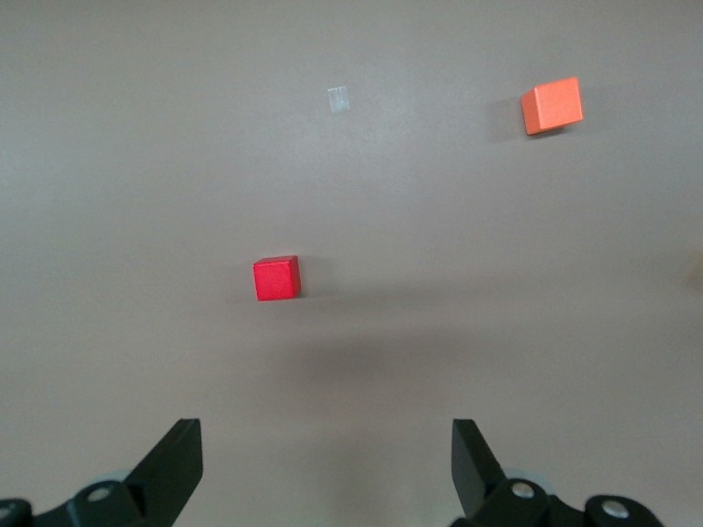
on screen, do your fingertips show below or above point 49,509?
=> above
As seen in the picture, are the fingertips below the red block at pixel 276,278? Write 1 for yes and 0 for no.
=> 1
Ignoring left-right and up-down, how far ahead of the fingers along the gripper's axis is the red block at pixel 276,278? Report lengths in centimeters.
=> 36.5
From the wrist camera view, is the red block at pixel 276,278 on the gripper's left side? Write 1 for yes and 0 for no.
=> 1
